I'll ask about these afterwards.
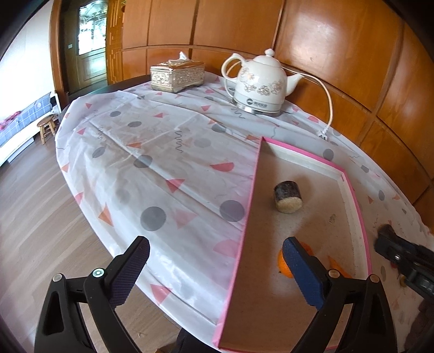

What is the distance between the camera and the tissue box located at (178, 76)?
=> Close to 0.424 m.
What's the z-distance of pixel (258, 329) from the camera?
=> Depth: 0.110 m.
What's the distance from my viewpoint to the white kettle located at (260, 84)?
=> 0.352 m.
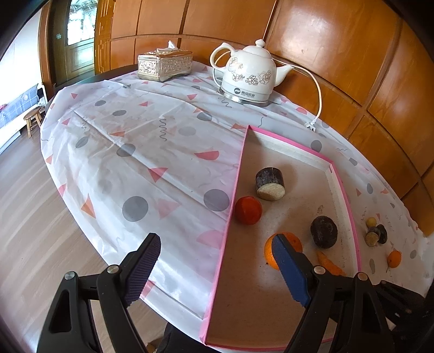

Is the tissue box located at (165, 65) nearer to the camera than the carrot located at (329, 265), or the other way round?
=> The carrot is nearer the lens.
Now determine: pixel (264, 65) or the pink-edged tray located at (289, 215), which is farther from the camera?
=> Pixel (264, 65), I'd say.
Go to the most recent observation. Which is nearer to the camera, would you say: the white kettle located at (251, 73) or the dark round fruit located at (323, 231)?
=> That would be the dark round fruit.
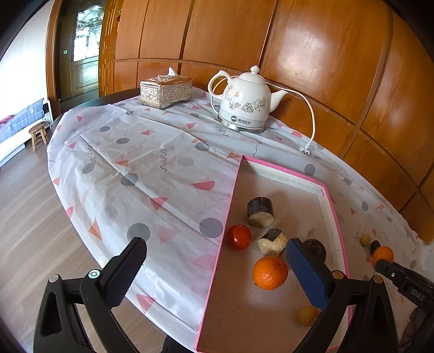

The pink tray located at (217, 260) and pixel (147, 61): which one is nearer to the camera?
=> The nearer one is the pink tray located at (217, 260).
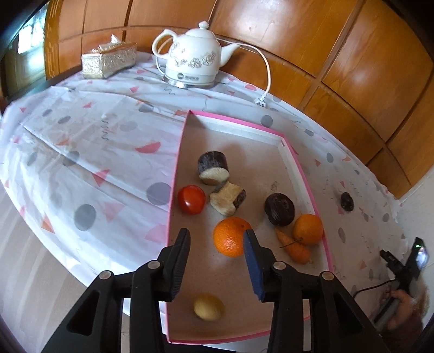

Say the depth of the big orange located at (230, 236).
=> It's roughly 0.138 m from the lens.
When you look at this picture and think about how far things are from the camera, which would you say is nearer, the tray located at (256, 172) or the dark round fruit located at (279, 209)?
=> That's the dark round fruit.
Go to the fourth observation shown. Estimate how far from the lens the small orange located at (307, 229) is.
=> 0.170 m or so.
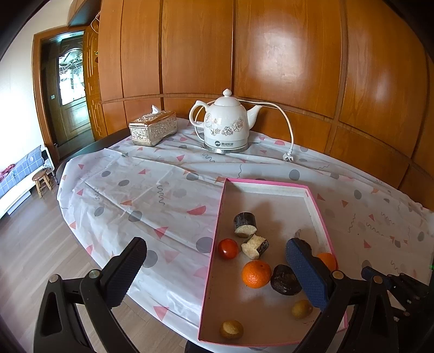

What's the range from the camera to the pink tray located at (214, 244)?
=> It's about 0.223 m away.
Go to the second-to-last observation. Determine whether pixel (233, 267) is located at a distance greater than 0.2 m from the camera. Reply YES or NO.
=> NO
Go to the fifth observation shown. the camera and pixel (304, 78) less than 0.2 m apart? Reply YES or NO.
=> NO
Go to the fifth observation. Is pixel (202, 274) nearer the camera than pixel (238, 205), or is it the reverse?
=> Pixel (202, 274) is closer to the camera.
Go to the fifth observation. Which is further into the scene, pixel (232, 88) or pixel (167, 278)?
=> Pixel (232, 88), I'd say.
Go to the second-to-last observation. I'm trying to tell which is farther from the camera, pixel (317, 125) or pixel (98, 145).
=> pixel (317, 125)
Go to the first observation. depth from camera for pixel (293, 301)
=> Around 0.130 m.
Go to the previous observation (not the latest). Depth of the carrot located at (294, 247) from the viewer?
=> Its depth is about 0.171 m.
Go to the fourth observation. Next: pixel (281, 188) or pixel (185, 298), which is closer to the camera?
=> It's pixel (185, 298).
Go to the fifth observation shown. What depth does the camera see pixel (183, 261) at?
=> The camera is 0.225 m from pixel (183, 261).
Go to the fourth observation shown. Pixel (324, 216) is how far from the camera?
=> Close to 0.245 m.
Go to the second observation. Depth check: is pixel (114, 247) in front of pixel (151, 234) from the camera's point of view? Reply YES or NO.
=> NO
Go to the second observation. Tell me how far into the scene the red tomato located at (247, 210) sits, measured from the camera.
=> Around 0.165 m.
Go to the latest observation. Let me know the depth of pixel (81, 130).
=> Approximately 2.720 m.
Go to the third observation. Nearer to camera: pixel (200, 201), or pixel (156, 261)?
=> Pixel (156, 261) is closest.
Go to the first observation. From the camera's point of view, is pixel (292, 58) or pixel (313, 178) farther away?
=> That's pixel (292, 58).
